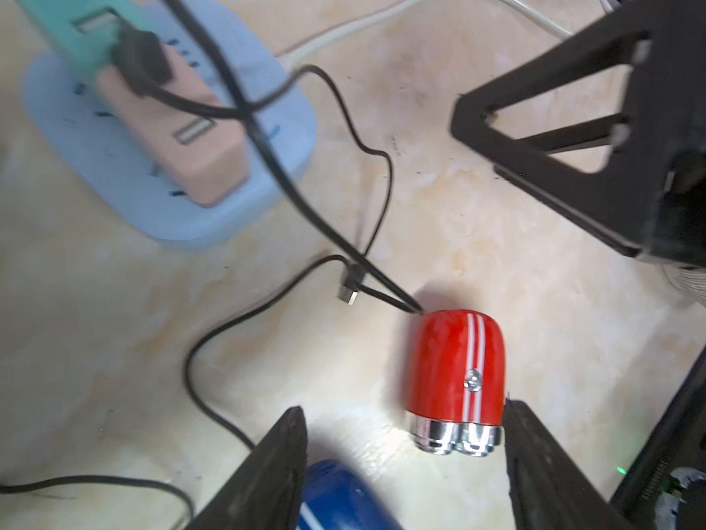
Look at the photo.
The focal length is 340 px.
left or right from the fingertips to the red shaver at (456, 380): right
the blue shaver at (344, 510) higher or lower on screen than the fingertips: lower
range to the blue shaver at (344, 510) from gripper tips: 8.6 centimeters
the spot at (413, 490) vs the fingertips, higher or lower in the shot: lower
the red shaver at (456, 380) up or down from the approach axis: down
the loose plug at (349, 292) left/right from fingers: left by 3.0 centimeters
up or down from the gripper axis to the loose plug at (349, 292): down
